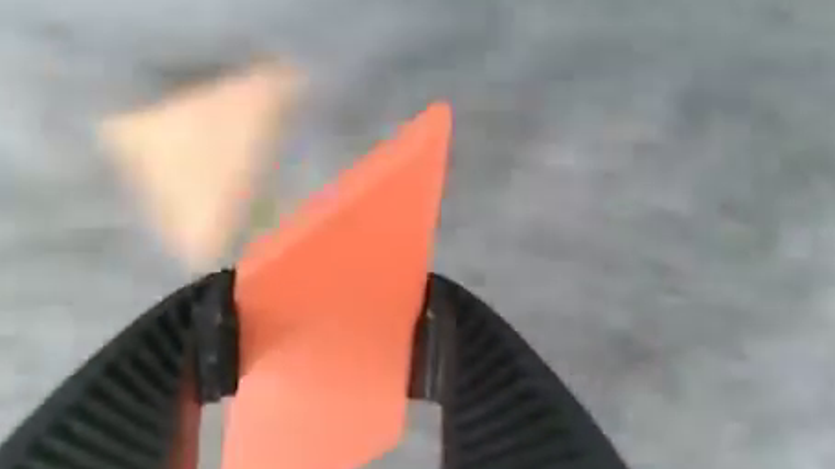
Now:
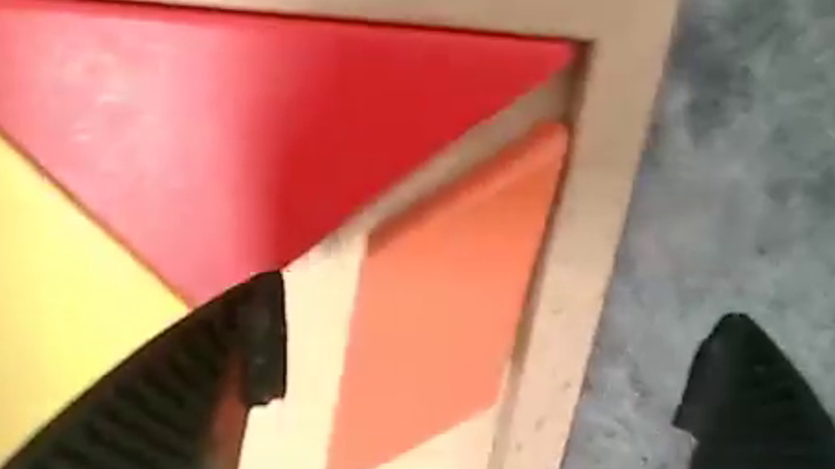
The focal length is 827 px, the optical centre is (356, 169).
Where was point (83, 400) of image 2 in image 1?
on the gripper
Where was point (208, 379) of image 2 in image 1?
on the gripper
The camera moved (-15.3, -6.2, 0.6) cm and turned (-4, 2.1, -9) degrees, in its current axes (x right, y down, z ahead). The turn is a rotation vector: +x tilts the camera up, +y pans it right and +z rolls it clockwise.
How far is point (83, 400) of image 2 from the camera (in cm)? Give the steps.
Match in image 1: it moves with the camera, so can't triangulate
Estimated depth ≈ 9.6 cm
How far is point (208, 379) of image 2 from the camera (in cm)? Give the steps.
Match in image 1: it moves with the camera, so can't triangulate
Estimated depth ≈ 10.2 cm
